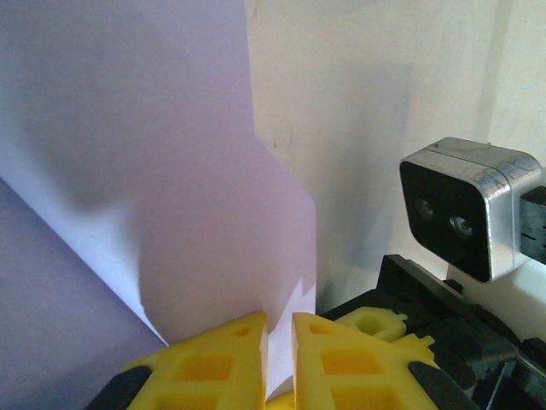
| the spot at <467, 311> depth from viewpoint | 13.8 centimeters |
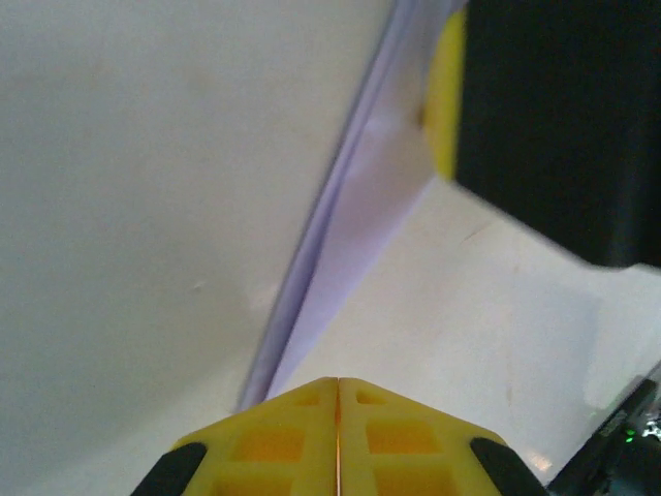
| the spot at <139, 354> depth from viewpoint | 8.8 centimeters |
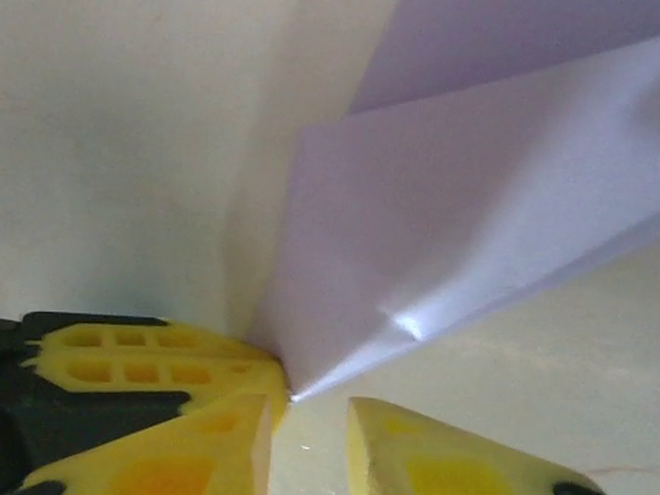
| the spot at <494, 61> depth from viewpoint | 10.8 centimeters |
